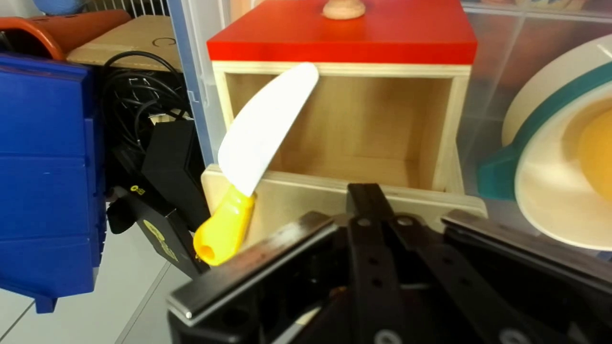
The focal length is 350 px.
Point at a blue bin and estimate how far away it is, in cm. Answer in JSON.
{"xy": [43, 181], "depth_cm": 44.4}
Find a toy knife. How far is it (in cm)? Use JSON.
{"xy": [267, 129], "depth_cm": 15.9}
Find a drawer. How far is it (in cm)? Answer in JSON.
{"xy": [361, 129], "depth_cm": 26.3}
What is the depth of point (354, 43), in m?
0.14
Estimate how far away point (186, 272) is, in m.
0.69
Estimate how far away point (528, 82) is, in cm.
22.0
